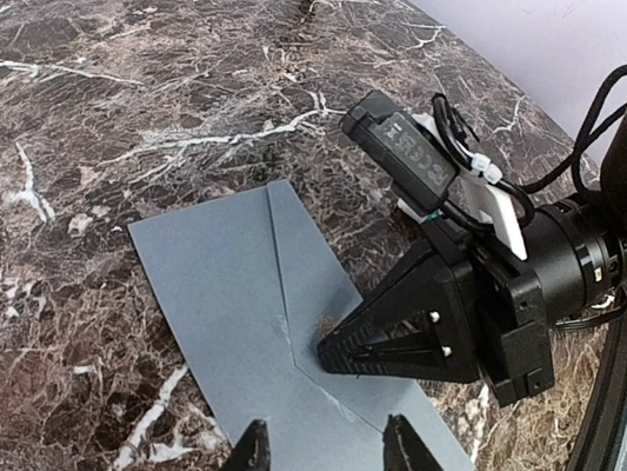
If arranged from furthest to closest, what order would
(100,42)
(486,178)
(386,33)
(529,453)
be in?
1. (386,33)
2. (100,42)
3. (529,453)
4. (486,178)

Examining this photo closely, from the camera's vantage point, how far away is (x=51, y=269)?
0.598 feet

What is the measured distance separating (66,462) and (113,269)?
0.336ft

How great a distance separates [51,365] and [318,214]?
0.602 ft

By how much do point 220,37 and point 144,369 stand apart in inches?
11.89

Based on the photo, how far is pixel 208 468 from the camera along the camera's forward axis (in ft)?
0.528

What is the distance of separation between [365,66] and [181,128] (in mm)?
224

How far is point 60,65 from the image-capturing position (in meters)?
0.258

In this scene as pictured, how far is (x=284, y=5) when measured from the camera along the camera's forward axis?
0.424 m

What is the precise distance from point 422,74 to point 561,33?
0.316 meters

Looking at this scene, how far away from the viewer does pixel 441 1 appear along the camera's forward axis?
0.624 meters

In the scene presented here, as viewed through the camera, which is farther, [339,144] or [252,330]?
[339,144]

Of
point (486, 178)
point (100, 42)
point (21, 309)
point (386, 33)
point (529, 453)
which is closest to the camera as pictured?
point (486, 178)

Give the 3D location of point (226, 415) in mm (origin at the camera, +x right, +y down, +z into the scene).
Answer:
(-42, 86, 177)

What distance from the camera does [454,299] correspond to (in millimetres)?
163

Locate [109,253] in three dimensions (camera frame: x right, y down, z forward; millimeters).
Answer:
(-110, 11, 200)

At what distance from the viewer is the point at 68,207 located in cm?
20.4

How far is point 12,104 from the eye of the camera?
22.4cm

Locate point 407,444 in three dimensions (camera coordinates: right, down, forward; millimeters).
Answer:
(20, 45, 77)

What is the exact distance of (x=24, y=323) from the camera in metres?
0.162

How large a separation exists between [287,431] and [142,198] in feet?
0.503

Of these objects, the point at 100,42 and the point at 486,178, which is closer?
the point at 486,178

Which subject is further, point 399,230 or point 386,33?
point 386,33
